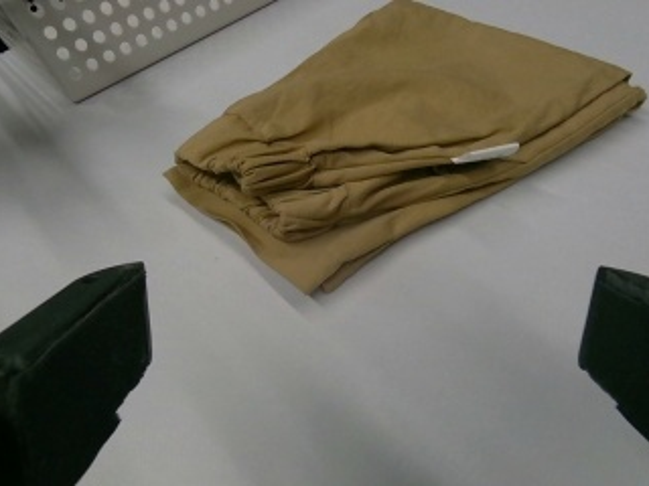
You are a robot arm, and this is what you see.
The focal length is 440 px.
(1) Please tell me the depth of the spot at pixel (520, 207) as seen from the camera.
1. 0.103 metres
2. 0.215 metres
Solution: 2.
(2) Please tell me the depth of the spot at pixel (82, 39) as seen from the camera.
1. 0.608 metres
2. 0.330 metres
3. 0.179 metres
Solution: 2.
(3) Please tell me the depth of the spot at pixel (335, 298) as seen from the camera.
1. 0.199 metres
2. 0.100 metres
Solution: 1.
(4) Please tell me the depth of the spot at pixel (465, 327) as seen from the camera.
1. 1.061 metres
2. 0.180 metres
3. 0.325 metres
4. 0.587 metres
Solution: 2.
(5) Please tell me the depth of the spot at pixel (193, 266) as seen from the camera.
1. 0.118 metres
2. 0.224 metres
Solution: 2.
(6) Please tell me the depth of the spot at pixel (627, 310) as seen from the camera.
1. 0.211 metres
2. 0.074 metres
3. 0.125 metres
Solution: 2.
